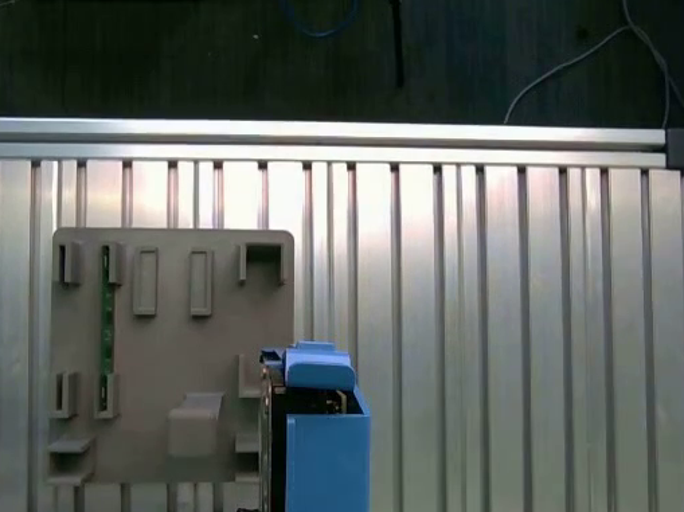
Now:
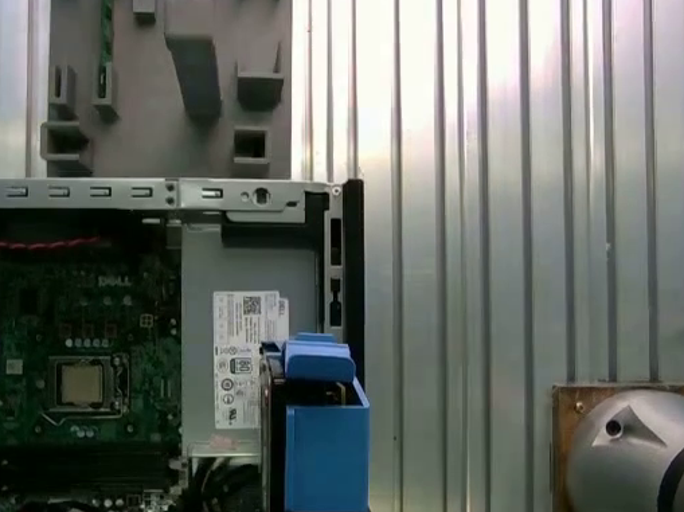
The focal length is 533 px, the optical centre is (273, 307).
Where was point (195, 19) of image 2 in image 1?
[198, 440]
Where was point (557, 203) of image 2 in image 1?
[558, 480]
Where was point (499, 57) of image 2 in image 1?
[501, 333]
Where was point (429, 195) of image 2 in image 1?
[431, 477]
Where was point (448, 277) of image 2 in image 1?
out of view
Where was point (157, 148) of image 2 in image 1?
[160, 445]
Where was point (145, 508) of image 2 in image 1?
out of view
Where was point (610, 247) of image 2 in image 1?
out of view
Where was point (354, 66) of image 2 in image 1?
[356, 349]
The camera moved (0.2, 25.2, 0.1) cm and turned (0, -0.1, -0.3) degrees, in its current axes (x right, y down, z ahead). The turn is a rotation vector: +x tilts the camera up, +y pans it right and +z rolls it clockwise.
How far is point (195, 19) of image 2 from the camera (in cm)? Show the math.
Same point in image 1: (198, 440)
Lens distortion: small
Without the rotation = (198, 440) rotated by (0, 0.1, 0.3) degrees = (198, 440)
Parallax in y = 440 - 19 = 421 px
Pixels from centre = 440 - 307 = 133 px
Depth = (focal length · move down - pixels from centre · move ahead) / parallax = (533 · 25.2 - 133 · 0.1) / 421 = (13431.6 - 13.3) / 421 = 13418.3 / 421 = 31.9 cm
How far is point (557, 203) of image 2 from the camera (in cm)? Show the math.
Same point in image 1: (558, 480)
Lens distortion: small
Without the rotation = (558, 480) rotated by (0, 0.1, 0.3) degrees = (558, 482)
Parallax in y = 482 - 203 = 279 px
Pixels from centre = 482 - 307 = 175 px
Depth = (focal length · move down - pixels from centre · move ahead) / parallax = (533 · 25.2 - 175 · 0.1) / 279 = (13431.6 - 17.5) / 279 = 13414.1 / 279 = 48.1 cm
